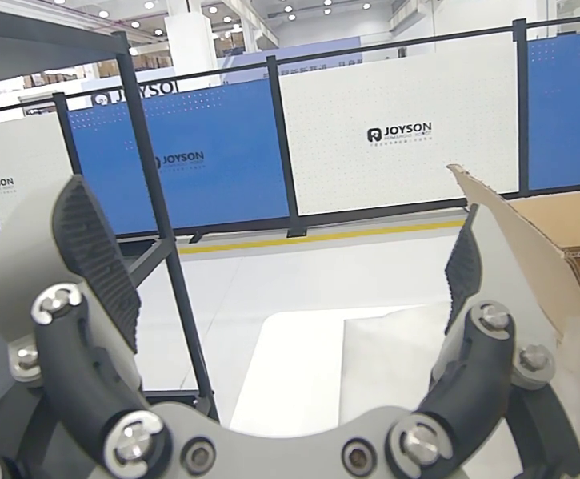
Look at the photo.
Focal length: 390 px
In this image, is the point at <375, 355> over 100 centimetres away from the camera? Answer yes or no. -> no
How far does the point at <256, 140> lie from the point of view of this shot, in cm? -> 240.7 centimetres
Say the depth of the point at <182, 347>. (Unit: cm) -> 158.8 centimetres
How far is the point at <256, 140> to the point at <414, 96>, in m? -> 0.999 metres
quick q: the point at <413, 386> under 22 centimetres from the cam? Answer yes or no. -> no
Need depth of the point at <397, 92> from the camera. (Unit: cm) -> 221.0 centimetres
